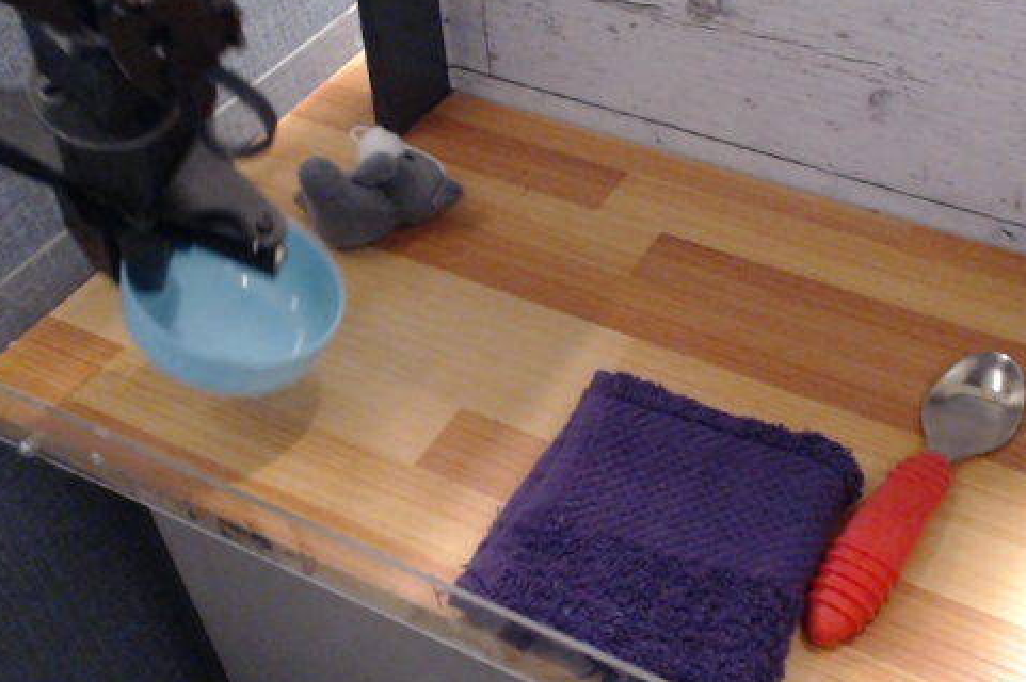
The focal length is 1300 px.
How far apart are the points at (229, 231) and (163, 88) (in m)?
0.084
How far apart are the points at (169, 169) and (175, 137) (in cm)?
1.1
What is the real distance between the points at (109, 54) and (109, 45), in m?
0.017
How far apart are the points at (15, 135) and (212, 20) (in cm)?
9.7
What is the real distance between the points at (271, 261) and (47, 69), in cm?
9.5
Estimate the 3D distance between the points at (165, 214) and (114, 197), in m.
0.015
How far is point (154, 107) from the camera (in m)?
0.357
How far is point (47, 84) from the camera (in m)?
0.351
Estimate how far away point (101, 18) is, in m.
0.296
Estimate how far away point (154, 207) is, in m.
0.394
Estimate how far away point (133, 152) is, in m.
0.364
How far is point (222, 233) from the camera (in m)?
0.415
